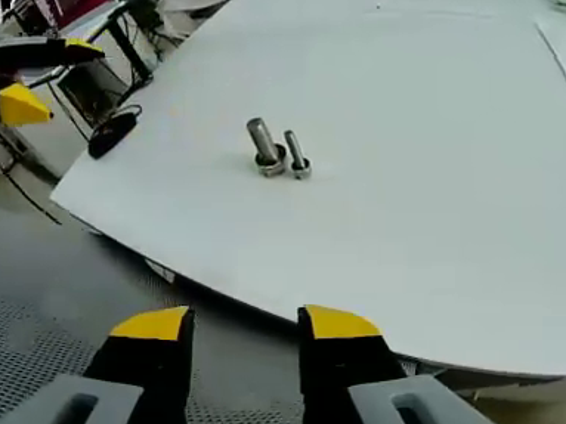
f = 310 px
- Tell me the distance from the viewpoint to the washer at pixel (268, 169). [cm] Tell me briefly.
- About 34.2 cm from the camera.
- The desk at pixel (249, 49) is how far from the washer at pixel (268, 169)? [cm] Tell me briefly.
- They're about 34.8 cm apart.
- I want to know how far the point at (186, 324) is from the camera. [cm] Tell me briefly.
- I'd estimate 9.8 cm.
